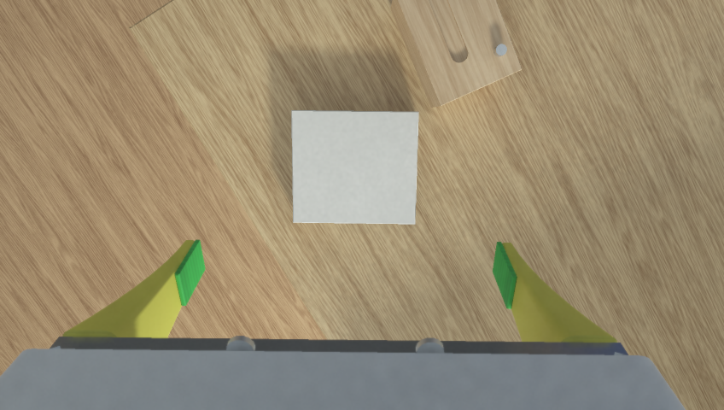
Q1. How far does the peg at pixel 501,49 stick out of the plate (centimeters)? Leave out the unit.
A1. 0.8

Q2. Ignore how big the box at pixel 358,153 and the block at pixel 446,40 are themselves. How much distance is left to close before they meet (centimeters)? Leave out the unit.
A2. 1.5

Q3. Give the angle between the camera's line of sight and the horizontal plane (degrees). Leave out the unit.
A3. 80

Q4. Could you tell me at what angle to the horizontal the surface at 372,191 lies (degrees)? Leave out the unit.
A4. 0

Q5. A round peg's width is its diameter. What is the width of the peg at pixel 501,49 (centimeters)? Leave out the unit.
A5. 0.9

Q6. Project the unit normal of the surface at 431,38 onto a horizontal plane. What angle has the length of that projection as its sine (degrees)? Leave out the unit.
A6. 0

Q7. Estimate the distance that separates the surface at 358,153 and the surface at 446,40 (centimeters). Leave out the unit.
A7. 12.3

